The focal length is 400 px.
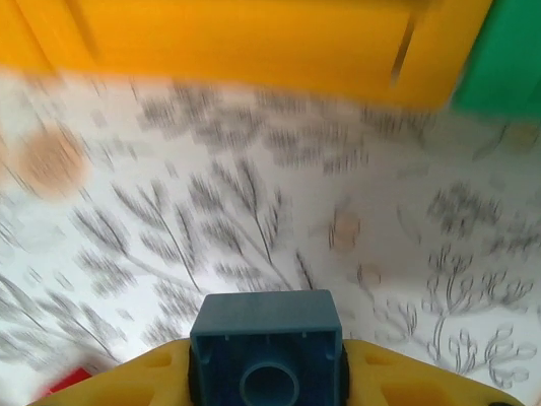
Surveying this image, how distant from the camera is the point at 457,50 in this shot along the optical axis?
98 millimetres

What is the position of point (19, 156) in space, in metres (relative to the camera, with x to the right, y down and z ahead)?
(-0.103, -0.019, 0.160)

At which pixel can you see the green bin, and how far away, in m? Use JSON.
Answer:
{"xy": [530, 48], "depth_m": 0.092}

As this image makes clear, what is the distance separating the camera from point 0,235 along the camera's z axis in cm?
16.2

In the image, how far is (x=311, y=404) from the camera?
0.08 metres

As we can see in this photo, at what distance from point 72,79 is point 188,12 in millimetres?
76

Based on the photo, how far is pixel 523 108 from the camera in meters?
0.10

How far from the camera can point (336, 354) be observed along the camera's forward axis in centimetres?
8.0

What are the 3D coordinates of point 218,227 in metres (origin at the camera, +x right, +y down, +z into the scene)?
(-0.020, 0.009, 0.150)

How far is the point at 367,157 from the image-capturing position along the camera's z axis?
0.14m

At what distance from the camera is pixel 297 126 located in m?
0.14

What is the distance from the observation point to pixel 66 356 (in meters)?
0.16

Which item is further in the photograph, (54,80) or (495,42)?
(54,80)

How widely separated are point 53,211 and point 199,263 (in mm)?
65

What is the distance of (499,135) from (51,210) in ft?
0.56

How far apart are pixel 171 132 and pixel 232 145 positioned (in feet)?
0.08

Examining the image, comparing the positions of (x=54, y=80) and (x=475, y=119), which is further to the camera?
(x=54, y=80)

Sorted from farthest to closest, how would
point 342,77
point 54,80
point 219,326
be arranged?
point 54,80 → point 342,77 → point 219,326
